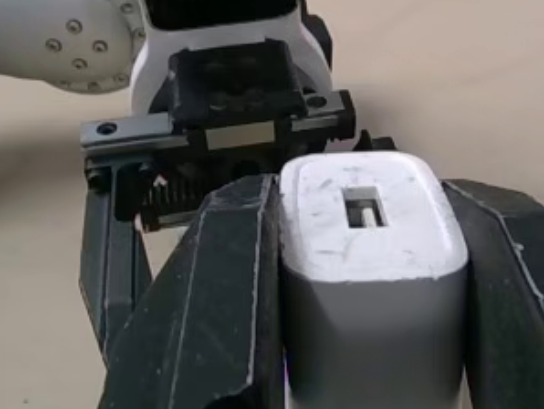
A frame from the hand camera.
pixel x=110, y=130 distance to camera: 20.0 cm
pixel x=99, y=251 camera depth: 19.2 cm
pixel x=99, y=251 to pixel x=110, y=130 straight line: 3.3 cm
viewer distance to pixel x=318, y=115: 19.8 cm
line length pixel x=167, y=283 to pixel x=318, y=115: 13.4 cm
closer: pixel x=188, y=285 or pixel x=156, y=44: Pixel x=188, y=285
